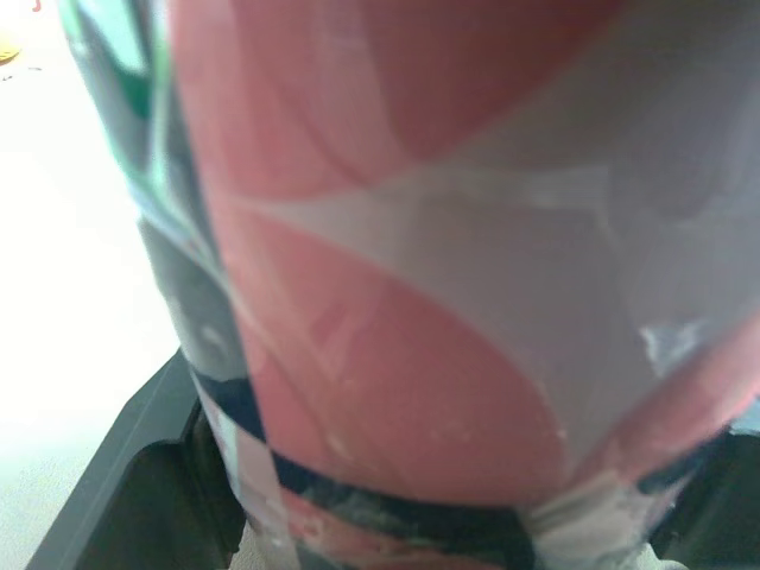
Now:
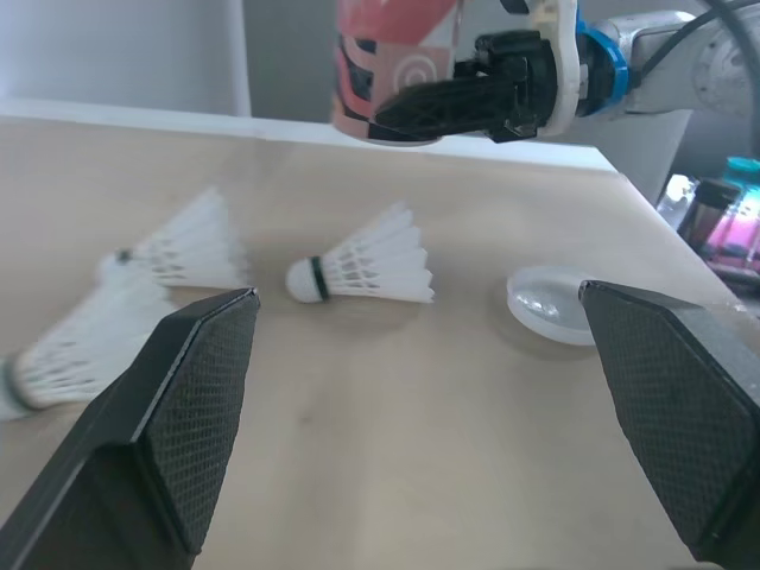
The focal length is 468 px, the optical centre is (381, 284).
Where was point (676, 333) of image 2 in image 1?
on the gripper
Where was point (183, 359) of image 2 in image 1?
on the gripper
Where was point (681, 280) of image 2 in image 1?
out of view
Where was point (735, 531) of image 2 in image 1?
on the gripper
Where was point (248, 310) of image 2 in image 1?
on the gripper
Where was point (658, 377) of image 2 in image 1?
on the gripper
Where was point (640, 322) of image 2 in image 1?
on the gripper
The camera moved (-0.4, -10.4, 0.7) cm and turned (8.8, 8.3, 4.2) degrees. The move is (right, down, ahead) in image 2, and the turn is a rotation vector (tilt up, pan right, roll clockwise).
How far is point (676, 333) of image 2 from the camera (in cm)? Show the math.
Match in image 1: it moves with the camera, so can't triangulate
Depth ≈ 6.8 cm
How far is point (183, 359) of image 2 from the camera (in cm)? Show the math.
Match in image 1: it moves with the camera, so can't triangulate
Depth ≈ 6.5 cm
